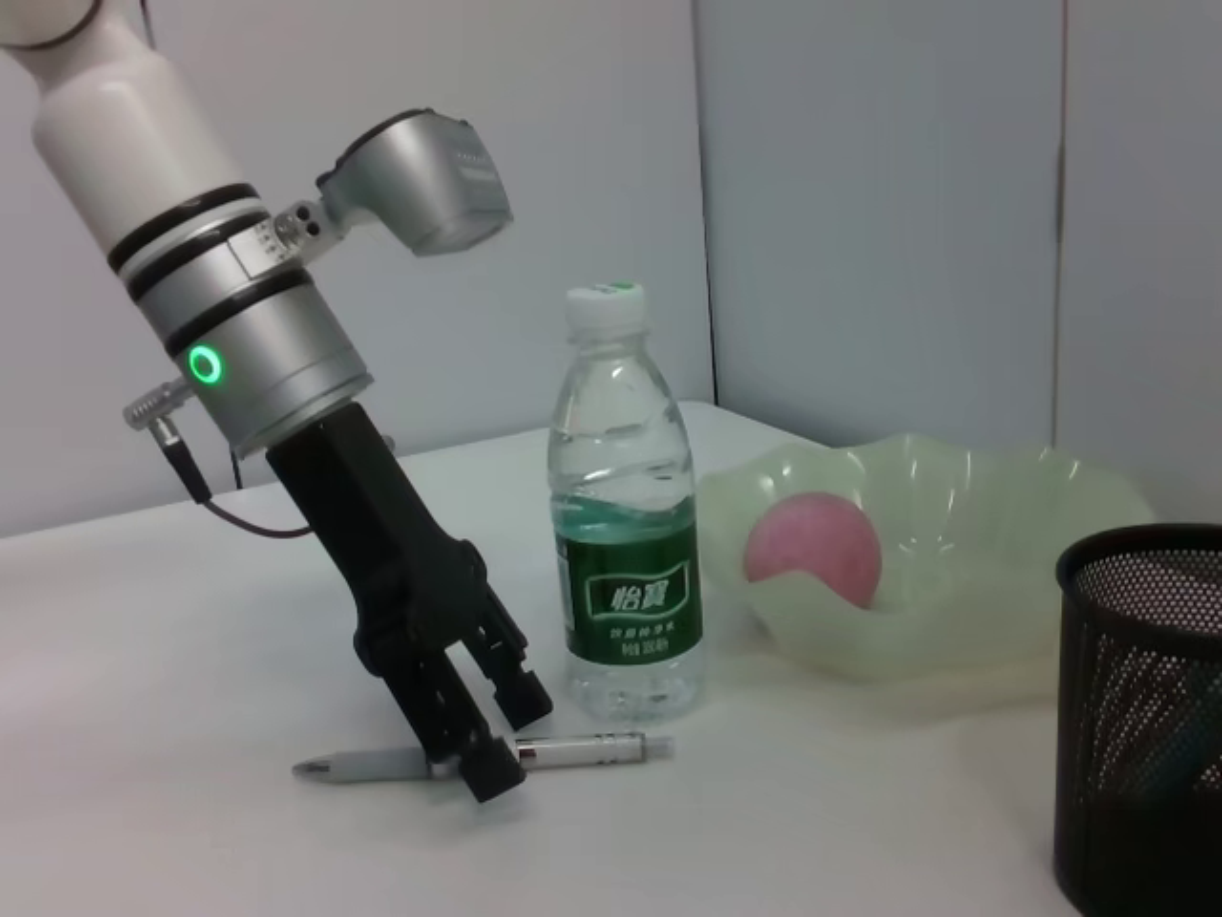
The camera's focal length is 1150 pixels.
Q: Set the gripper width for the bottle located at (625, 526): how wide is it?
A: The width across the bottle located at (625, 526) works out to 5.9 centimetres.
Q: Guess how far the bottle located at (625, 526) is from the lens.
A: The bottle located at (625, 526) is at a depth of 45.6 centimetres.
Q: Determine the distance from the pen located at (594, 751) to the bottle located at (625, 526).
A: Taking depth into account, the pen located at (594, 751) and the bottle located at (625, 526) are 8.9 centimetres apart.
Q: Compute the real length of the bottle located at (625, 526).
A: In real life, the bottle located at (625, 526) is about 18.0 centimetres long.
